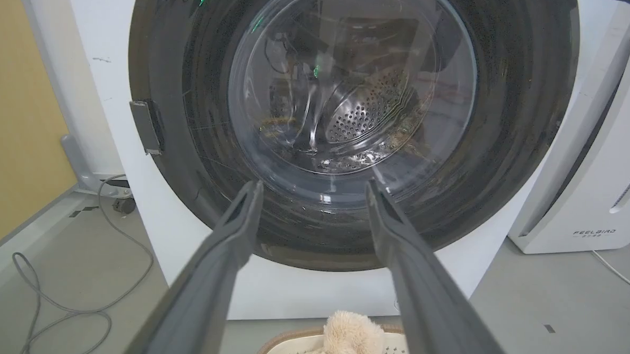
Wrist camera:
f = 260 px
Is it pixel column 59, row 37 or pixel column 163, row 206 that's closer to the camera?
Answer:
pixel column 163, row 206
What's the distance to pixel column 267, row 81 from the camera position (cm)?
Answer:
32.4
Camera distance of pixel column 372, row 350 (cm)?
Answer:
37.9
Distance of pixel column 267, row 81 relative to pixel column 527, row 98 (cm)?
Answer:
30.9
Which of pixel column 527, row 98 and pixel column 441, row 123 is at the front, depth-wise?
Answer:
pixel column 527, row 98
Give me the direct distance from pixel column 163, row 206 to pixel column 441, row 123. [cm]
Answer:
41.9
